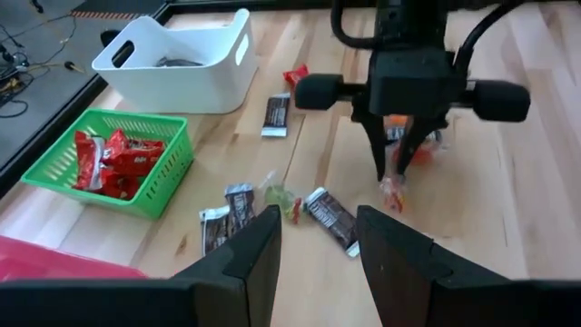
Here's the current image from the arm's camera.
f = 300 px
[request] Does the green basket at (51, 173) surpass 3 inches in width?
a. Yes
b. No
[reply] a.
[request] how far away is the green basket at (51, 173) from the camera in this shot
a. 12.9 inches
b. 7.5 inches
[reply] a.
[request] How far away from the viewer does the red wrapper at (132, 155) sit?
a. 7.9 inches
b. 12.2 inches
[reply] b.
